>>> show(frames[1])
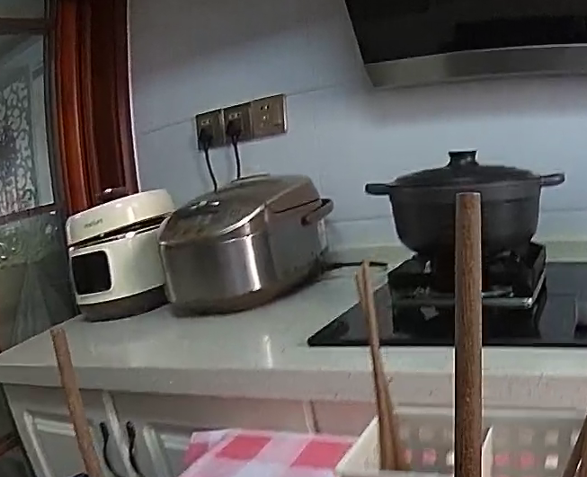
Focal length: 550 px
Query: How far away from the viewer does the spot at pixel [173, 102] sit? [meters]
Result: about 1.43 m
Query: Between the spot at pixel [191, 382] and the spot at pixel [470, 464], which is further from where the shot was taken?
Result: the spot at pixel [191, 382]
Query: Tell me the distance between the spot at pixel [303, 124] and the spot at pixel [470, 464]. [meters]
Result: about 1.19 m
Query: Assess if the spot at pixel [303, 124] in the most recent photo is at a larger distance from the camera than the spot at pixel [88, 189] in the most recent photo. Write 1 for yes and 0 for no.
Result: 0
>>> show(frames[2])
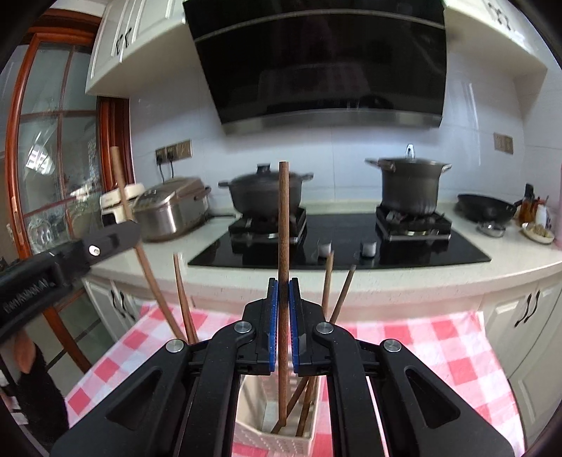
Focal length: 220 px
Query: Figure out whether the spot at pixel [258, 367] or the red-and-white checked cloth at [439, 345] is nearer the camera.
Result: the spot at pixel [258, 367]
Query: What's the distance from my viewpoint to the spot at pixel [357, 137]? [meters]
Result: about 0.81 m
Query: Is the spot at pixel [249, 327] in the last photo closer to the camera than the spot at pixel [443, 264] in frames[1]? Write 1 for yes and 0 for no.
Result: 1
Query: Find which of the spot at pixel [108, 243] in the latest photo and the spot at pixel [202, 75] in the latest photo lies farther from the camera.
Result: the spot at pixel [202, 75] in the latest photo
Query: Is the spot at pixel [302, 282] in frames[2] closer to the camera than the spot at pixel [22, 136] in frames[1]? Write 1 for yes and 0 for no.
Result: 1
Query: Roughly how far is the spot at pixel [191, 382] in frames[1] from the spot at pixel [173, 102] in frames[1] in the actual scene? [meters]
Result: about 0.92 m
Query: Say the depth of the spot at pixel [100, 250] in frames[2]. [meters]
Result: about 0.09 m
